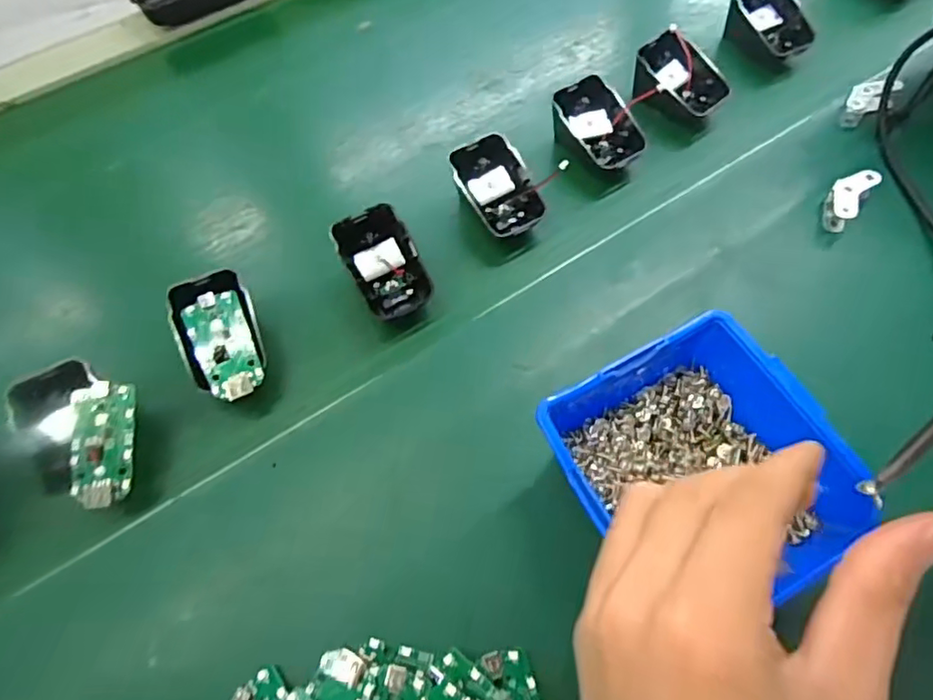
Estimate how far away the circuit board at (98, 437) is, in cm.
31.0
